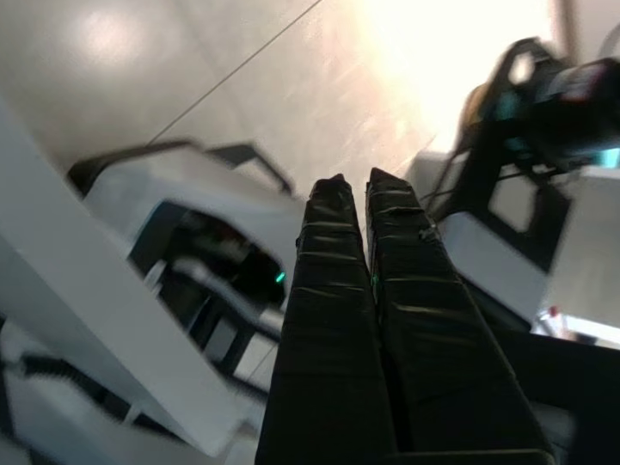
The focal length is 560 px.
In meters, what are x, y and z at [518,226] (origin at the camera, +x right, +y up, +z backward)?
(0.212, 0.006, -0.566)

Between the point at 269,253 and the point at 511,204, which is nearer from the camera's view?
the point at 511,204

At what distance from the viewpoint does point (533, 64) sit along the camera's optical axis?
22.15 inches

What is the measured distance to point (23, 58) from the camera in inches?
32.90

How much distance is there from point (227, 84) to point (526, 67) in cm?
67.5

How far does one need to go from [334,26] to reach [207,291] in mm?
731

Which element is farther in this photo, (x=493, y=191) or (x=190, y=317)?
(x=190, y=317)

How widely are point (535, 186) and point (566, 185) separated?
5.0 cm

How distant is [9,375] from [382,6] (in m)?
1.158

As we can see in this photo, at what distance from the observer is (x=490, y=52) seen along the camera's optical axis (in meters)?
1.780

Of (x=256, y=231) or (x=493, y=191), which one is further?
(x=256, y=231)

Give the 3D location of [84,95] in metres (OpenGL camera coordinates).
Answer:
(-0.371, 0.226, -0.915)

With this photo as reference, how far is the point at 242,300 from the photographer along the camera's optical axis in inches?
34.86

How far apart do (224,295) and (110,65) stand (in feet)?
1.429

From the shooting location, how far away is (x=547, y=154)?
53.8cm

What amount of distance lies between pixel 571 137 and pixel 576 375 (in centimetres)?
26.8

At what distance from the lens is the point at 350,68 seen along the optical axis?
1.334 metres

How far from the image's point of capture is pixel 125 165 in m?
0.698

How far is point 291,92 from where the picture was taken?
122.0 cm

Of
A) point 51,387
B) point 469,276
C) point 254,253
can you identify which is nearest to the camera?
point 469,276

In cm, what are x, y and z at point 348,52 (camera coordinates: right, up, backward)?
(9.3, 43.1, -132.3)

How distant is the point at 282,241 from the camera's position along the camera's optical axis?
0.913 meters

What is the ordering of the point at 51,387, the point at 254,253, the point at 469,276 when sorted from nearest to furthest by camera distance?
the point at 469,276, the point at 51,387, the point at 254,253
